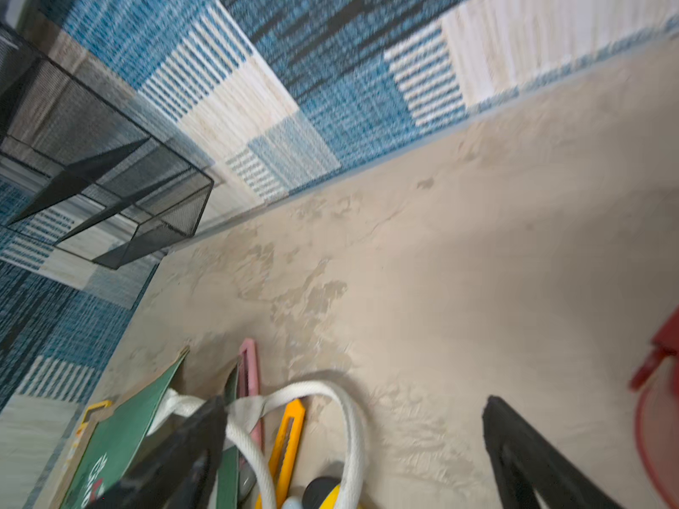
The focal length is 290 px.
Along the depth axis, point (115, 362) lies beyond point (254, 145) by 139 mm.
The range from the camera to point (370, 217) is 378 mm.
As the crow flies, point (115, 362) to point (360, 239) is 621 mm.
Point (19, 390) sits 615 mm from the camera.
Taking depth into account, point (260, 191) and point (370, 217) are 303 mm apart.
